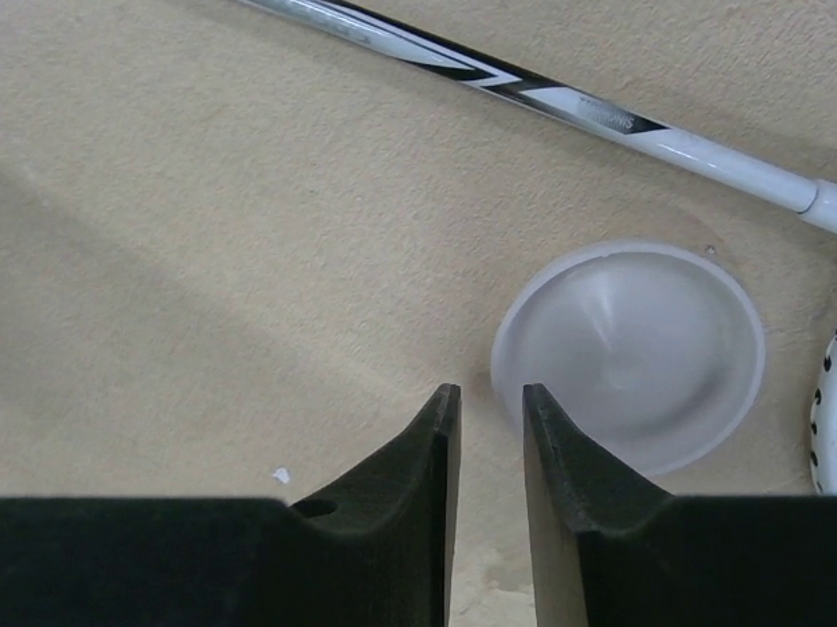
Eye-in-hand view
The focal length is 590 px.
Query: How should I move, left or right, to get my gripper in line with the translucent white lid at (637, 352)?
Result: right
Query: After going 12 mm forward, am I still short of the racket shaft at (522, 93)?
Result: yep
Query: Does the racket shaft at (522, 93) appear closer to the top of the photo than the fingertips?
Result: yep
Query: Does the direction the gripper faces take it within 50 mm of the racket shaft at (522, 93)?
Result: nope
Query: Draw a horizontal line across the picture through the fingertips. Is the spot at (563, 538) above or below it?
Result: below
